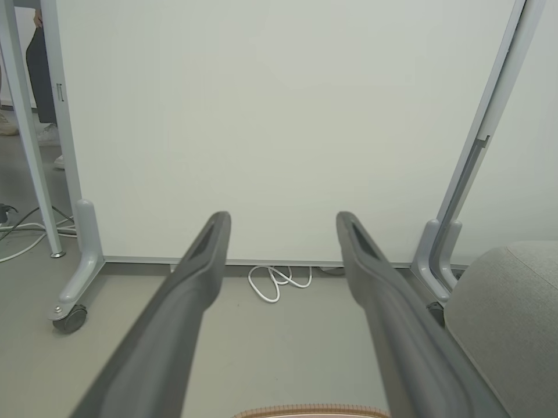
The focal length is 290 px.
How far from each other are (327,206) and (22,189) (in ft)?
4.205

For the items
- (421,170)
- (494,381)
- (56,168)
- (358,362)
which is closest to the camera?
(494,381)

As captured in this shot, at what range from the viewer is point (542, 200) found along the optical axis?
2.675 ft

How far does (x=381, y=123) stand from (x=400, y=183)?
0.180 m

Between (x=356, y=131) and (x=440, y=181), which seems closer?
(x=356, y=131)

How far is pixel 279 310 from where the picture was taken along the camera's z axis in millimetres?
766

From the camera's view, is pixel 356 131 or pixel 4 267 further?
pixel 4 267

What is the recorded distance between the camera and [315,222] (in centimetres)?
78.2

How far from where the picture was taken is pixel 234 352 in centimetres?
64.6

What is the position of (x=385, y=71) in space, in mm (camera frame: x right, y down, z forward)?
(242, -312, 618)

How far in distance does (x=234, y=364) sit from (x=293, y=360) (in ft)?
0.424

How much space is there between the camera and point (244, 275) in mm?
879

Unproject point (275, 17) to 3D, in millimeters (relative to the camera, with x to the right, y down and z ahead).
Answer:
(-6, -387, 556)

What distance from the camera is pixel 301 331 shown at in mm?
714

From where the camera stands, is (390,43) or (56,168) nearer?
(390,43)

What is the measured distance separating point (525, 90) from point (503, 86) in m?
0.067

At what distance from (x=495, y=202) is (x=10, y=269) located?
4.621 feet

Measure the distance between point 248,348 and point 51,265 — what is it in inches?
24.69

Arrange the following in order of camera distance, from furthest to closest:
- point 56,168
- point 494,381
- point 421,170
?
point 56,168 > point 421,170 > point 494,381

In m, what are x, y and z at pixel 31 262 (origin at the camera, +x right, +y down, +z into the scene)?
(-0.711, 0.155, 0.830)

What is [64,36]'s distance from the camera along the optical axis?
0.543m

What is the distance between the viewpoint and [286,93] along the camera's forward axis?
623mm

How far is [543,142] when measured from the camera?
72.5cm
